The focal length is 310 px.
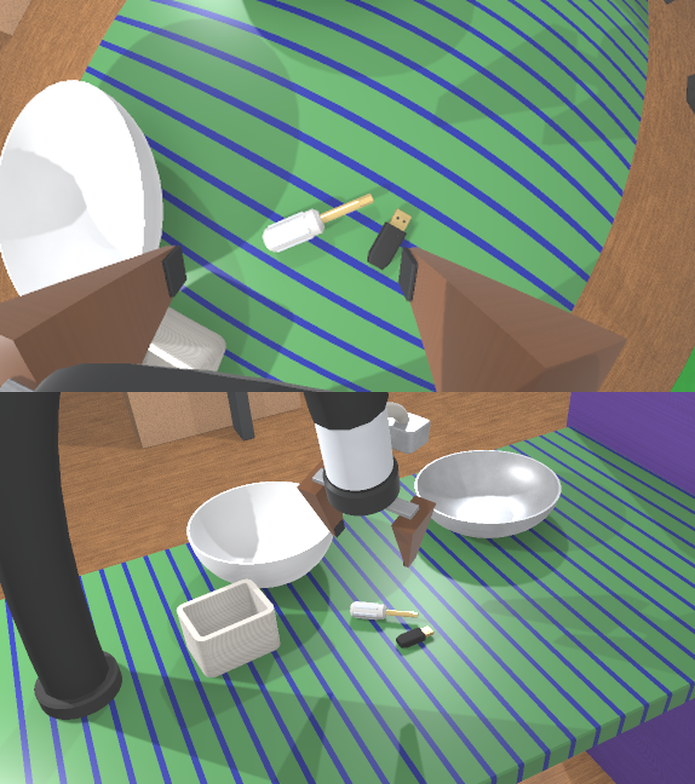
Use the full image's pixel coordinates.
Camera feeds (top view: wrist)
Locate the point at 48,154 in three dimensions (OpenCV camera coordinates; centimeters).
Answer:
(-26.7, -4.4, 18.8)

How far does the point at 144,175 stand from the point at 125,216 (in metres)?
0.102

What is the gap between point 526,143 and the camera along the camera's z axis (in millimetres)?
228

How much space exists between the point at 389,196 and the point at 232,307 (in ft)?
0.487

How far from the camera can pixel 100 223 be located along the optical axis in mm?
217

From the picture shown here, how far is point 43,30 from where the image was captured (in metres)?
0.870

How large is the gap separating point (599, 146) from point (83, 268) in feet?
1.610

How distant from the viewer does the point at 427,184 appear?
0.744 ft

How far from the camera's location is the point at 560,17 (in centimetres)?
22.9

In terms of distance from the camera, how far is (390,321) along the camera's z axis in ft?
0.744

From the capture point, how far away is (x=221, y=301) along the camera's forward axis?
0.735 ft

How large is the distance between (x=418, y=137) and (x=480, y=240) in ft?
0.299

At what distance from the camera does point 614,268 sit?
0.926 metres

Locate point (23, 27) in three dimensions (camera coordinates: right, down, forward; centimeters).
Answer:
(-172.3, -99.9, 86.5)

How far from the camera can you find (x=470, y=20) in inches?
8.94

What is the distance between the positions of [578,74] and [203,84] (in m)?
0.339

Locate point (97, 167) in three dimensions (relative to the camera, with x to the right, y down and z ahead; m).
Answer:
(-0.222, -0.030, 0.217)

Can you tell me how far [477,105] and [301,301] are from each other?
8.03 inches
